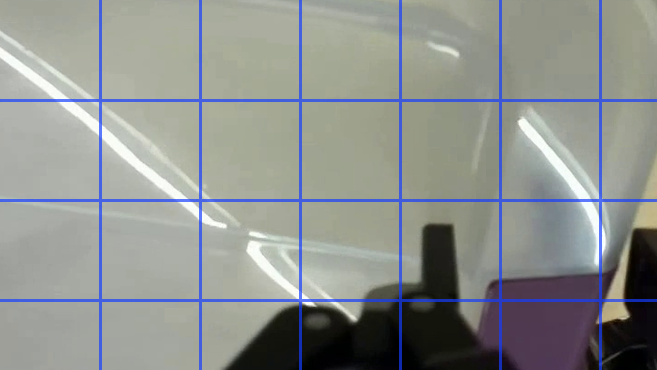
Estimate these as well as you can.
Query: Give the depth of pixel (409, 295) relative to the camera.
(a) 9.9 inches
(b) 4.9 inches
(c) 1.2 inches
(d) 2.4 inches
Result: b
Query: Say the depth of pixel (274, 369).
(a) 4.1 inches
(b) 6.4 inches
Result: a
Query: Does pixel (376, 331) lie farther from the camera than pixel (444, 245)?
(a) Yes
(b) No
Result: b
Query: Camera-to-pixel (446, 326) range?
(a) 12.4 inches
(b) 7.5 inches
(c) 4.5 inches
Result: c
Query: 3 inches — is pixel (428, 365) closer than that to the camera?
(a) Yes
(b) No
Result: b
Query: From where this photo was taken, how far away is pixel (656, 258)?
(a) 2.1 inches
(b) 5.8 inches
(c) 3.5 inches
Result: b
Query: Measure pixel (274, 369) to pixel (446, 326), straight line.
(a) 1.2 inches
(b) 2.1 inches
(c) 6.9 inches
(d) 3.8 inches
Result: a
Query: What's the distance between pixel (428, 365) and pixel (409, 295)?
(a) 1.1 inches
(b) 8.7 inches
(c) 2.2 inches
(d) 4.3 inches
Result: a
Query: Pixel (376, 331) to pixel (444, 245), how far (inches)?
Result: 1.4 inches.
